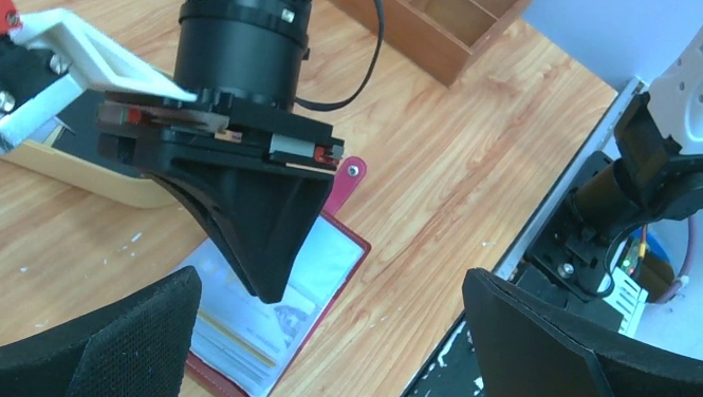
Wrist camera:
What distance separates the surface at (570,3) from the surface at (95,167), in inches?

approx 25.8 inches

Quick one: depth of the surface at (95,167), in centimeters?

Looks like 28.8 centimeters.

